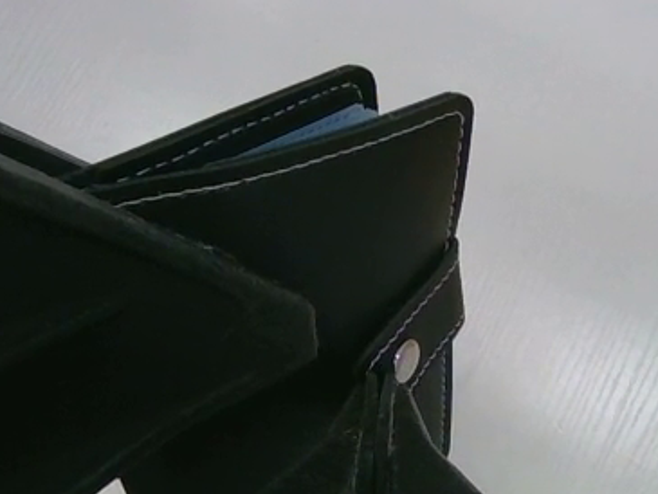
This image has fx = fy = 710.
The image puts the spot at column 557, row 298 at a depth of 36.2cm.
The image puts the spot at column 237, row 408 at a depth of 13.1cm.
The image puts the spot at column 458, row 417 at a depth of 35.4cm.
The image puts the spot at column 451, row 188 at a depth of 14.7cm.
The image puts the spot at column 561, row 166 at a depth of 37.5cm.
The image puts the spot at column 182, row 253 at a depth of 10.5cm.
